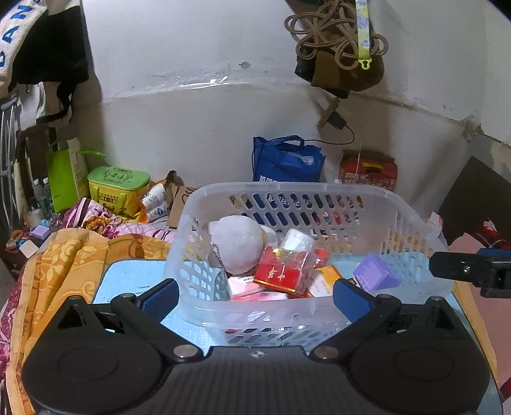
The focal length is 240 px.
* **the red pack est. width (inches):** 2.3
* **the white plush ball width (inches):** 2.7
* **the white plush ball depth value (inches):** 10.5
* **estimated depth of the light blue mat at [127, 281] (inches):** 12.5
